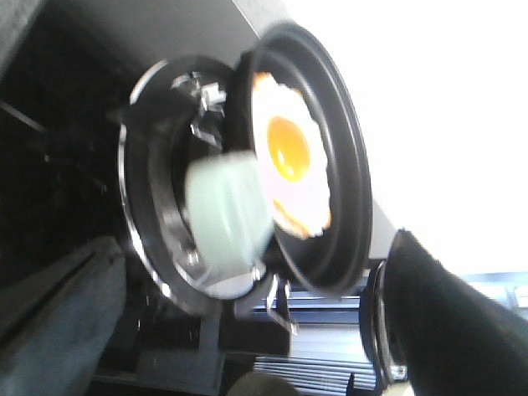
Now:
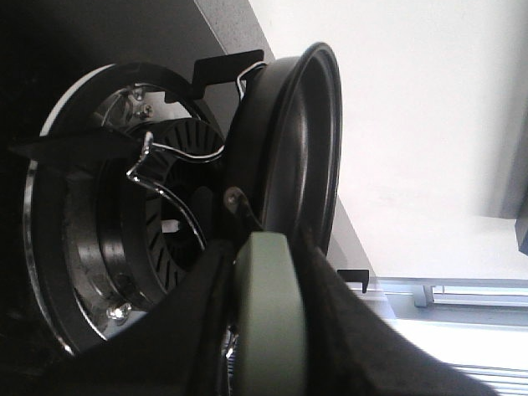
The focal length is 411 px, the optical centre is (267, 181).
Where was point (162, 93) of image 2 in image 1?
[216, 83]
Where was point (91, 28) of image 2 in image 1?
[157, 30]
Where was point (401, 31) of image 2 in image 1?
[435, 11]
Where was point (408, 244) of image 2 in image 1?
[477, 236]
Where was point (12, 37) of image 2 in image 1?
[101, 37]
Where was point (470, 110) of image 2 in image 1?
[520, 83]
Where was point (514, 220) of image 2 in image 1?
out of view
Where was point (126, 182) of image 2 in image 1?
[192, 142]
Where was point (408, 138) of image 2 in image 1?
[460, 120]
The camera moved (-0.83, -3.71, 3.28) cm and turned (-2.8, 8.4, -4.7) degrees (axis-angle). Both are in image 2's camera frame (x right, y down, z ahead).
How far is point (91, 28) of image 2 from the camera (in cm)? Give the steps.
Same point in image 1: (157, 30)
Lens distortion: small
With the camera's turn undone = (157, 30) rotated by (2.8, -8.4, 4.7) degrees = (101, -13)
Parallax in y = -13 - 28 = -41 px
Pixels from centre = -13 - 181 = -194 px
Depth = (focal length * move down - pixels from centre * move ahead) / parallax = (411 * (-3.71) - (-194) * 3.28) / (-41) = (-1524.81 - (-636.32)) / (-41) = -888.49 / (-41) = 21.7 cm
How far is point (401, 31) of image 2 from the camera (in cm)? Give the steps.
Same point in image 1: (435, 11)
Lens distortion: small
With the camera's turn undone = (435, 11) rotated by (2.8, -8.4, 4.7) degrees = (384, 8)
Parallax in y = 8 - 31 = -23 px
Pixels from centre = 8 - 181 = -173 px
Depth = (focal length * move down - pixels from centre * move ahead) / parallax = (411 * (-3.71) - (-173) * 3.28) / (-23) = (-1524.81 - (-567.44)) / (-23) = -957.37 / (-23) = 41.6 cm
